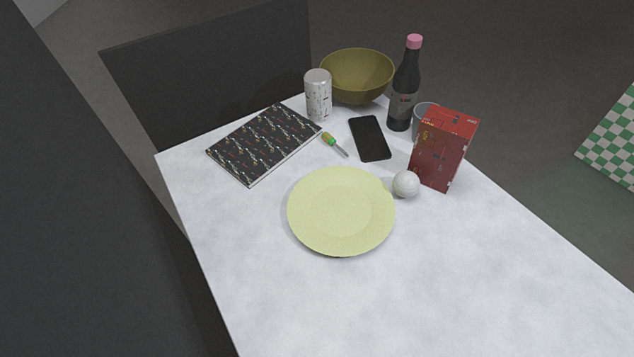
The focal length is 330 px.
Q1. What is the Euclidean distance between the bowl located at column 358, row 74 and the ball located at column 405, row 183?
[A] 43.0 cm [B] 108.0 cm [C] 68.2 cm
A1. A

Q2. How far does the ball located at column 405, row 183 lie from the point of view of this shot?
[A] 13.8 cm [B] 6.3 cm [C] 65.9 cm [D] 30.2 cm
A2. C

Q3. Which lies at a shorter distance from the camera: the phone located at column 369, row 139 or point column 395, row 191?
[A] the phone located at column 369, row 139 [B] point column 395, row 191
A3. B

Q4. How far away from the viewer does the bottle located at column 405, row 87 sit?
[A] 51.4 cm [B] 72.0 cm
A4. B

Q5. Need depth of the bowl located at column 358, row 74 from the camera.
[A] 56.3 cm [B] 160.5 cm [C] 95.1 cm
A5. C

